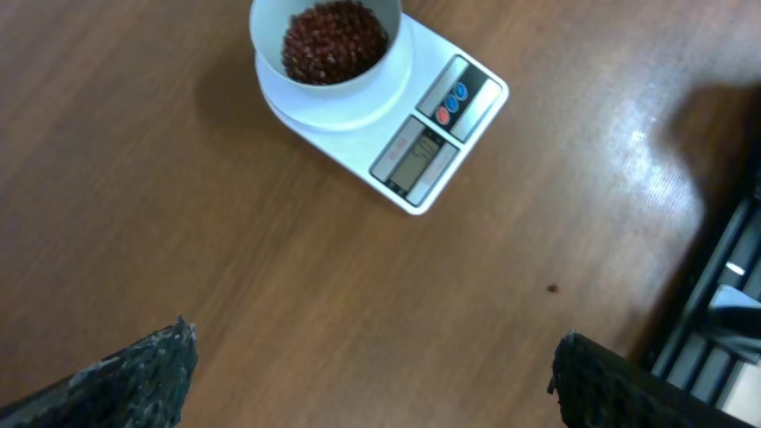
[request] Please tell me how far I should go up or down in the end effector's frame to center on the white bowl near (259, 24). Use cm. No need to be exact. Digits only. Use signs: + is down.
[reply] -7
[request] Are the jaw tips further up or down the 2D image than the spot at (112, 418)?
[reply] Up
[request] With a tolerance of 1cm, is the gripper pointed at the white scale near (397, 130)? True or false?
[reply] False
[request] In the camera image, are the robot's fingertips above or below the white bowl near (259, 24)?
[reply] Below
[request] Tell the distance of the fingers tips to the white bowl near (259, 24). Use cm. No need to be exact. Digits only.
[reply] 30
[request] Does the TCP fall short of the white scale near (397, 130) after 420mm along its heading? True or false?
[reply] False
